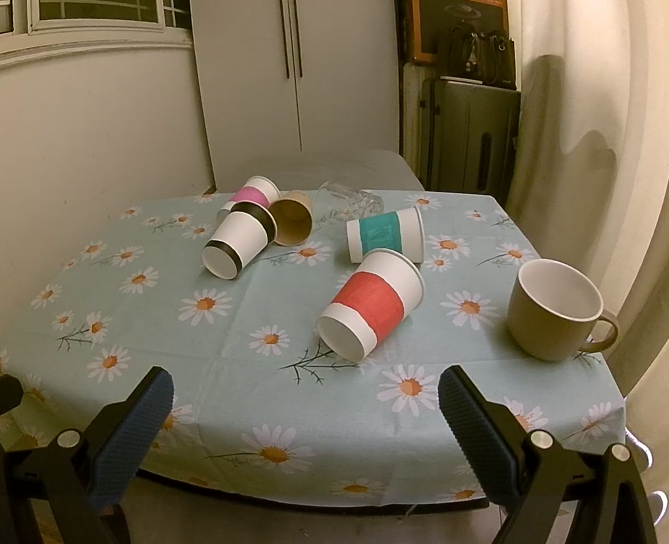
the surface at (255, 97) or the surface at (503, 202) farther away ... the surface at (255, 97)
the surface at (262, 27)/the surface at (261, 281) closer to camera ... the surface at (261, 281)
the surface at (292, 12) depth ... 120.2 cm
further back: the surface at (148, 191) or the surface at (152, 414) ... the surface at (148, 191)
